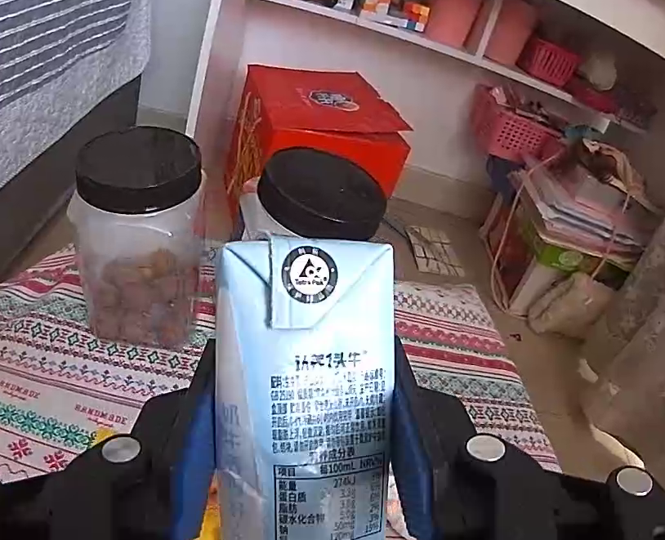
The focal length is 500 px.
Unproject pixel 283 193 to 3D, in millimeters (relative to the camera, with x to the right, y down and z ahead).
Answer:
(-32, -50, 328)

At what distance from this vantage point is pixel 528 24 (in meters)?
0.913

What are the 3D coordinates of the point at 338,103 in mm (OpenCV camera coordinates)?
(14, -314, 918)

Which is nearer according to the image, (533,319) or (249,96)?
(249,96)

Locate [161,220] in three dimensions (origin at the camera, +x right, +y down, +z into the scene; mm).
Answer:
(-114, -32, 323)

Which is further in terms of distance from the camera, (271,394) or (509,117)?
(509,117)

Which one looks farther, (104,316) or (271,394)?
(104,316)

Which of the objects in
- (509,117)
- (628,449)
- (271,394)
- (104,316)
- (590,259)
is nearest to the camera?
(271,394)

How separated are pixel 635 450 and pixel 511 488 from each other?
0.953 m

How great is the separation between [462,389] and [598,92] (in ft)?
2.669

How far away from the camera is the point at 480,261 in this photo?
3.931 feet

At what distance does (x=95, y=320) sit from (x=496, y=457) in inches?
14.71

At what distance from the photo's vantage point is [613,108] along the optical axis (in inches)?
37.25

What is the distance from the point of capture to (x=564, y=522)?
6.8 centimetres

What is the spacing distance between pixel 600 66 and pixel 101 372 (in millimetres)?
1061

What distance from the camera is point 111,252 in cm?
32.7

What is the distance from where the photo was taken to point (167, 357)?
1.301 ft

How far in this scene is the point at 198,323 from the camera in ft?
1.423

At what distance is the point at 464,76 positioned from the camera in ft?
3.712

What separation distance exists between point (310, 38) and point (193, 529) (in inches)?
45.21

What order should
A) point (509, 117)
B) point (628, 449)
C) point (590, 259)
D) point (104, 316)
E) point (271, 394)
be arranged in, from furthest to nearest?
1. point (509, 117)
2. point (590, 259)
3. point (628, 449)
4. point (104, 316)
5. point (271, 394)

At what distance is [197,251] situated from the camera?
368mm

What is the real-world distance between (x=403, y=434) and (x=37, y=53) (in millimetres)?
688
